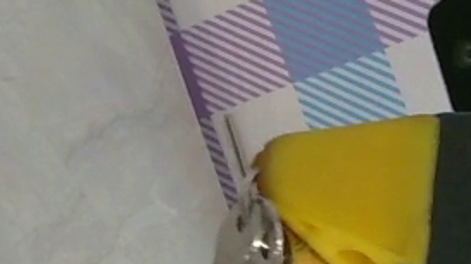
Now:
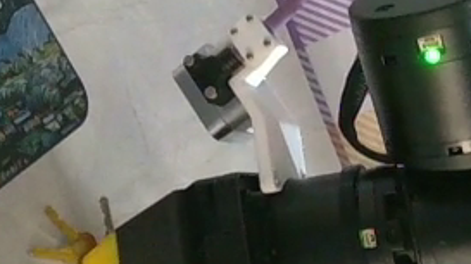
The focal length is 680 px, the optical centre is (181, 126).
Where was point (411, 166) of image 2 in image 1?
moved
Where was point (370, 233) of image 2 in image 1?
moved
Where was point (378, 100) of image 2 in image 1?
moved
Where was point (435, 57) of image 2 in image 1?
moved
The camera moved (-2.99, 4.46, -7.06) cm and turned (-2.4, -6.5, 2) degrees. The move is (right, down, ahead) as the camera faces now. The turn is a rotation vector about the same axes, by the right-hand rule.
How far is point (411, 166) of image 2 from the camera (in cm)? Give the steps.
Match in image 1: it moved, so can't triangulate
Estimated depth: about 23.8 cm
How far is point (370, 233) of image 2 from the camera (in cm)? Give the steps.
Match in image 1: it moved, so can't triangulate
Estimated depth: about 25.4 cm
